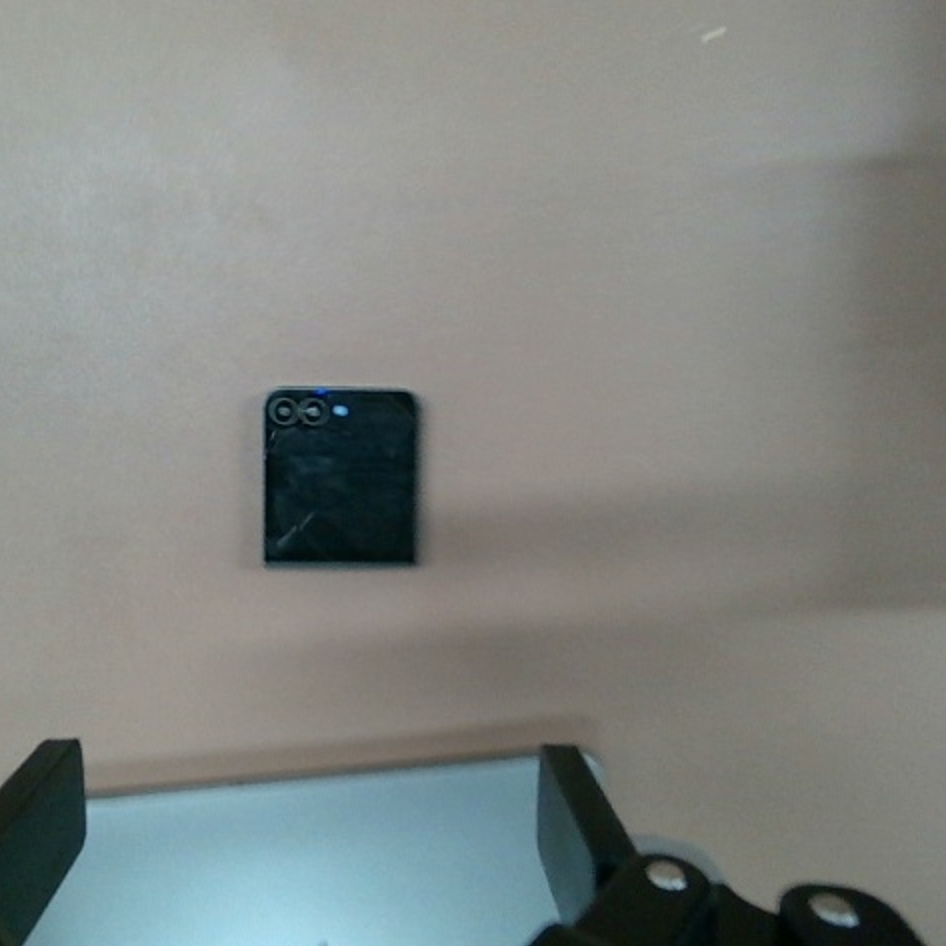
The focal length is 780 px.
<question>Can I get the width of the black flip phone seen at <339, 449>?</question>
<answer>~2.8 in</answer>
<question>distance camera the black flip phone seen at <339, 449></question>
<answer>~14.4 in</answer>
